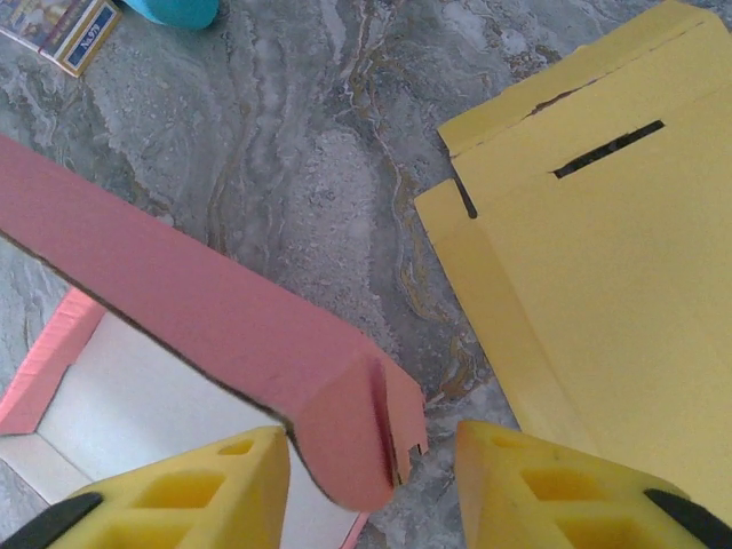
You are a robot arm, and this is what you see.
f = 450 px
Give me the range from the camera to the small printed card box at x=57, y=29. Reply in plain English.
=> The depth is 31.1cm.
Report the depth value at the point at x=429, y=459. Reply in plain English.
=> About 21.2cm.
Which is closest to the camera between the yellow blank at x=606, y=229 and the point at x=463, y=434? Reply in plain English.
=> The point at x=463, y=434 is nearer.
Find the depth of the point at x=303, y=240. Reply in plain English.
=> Depth: 25.2cm.
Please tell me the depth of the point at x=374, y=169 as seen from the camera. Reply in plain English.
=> Approximately 25.1cm.
